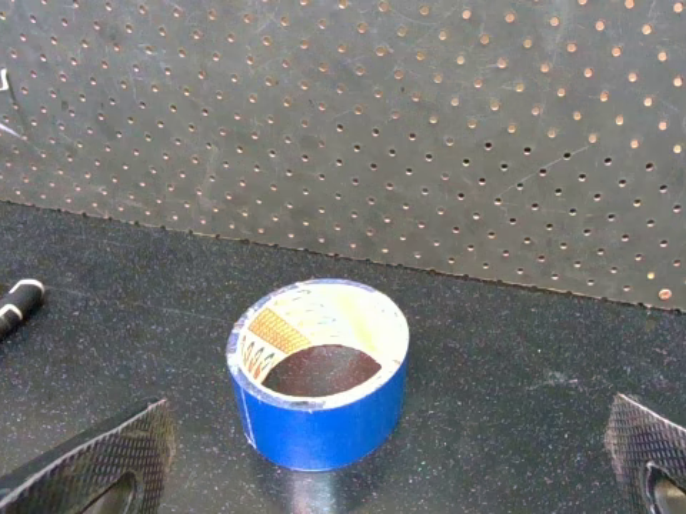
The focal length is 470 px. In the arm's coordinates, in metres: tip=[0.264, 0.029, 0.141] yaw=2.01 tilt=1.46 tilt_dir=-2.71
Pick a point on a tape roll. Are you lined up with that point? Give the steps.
Tape roll: at (313, 433)
Spot straight below the gripper: below the image
Offset right in the image: about -0.031 m
Offset up in the image: about 0.063 m
Image right, in the arm's axes = (cos(yaw), sin(yaw)) = (cos(2.01), sin(2.01)) = (-0.425, 0.905)
Image up, in the arm's axes = (-sin(yaw), cos(yaw)) = (-0.905, -0.425)
Move = offset right * image right + offset up * image up = -0.031 * (-0.425, 0.905) + 0.063 * (-0.905, -0.425) = (-0.044, -0.055) m
Goal = tip + move = (0.264, 0.029) + (-0.044, -0.055) = (0.220, -0.026) m
Distance to move = sqrt((-0.044)^2 + (-0.055)^2) = 0.070 m
Lined up (within 0.02 m)? 0.070 >= 0.02, so no
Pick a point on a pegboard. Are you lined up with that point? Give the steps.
Pegboard: at (586, 147)
Spot straight below the gripper: below the image
Offset right in the image: about 0.120 m
Offset up in the image: about 0.221 m
Image right, in the arm's axes = (cos(yaw), sin(yaw)) = (cos(2.01), sin(2.01)) = (-0.425, 0.905)
Image up, in the arm's axes = (-sin(yaw), cos(yaw)) = (-0.905, -0.425)
Move = offset right * image right + offset up * image up = 0.120 * (-0.425, 0.905) + 0.221 * (-0.905, -0.425) = (-0.251, 0.015) m
Goal = tip + move = (0.264, 0.029) + (-0.251, 0.015) = (0.013, 0.044) m
Distance to move = sqrt((-0.251)^2 + 0.015^2) = 0.251 m
Lined up (within 0.02 m)? 0.251 >= 0.02, so no
